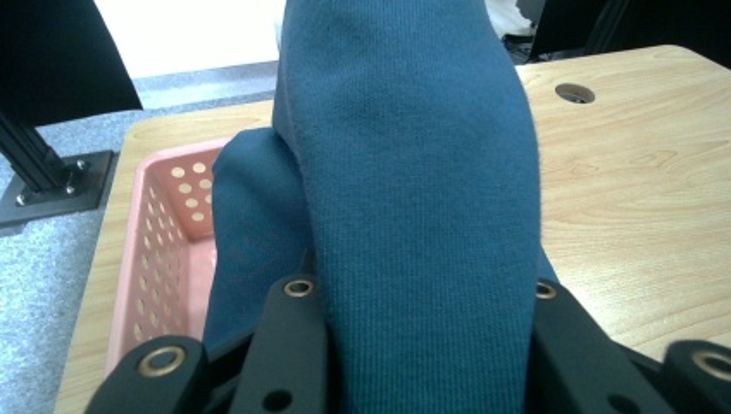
Looking at this photo, is pixel (35, 240) farther from the camera than pixel (668, 137)? Return JSON. -> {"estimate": true}
Pixel (719, 252): less than 70 cm from camera? Return JSON. -> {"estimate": true}
the depth at pixel (674, 207) in centimeters? Return JSON. -> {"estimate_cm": 34.7}
Would pixel (661, 314) be more than 10 cm from the camera in this shot? Return JSON. -> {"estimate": true}
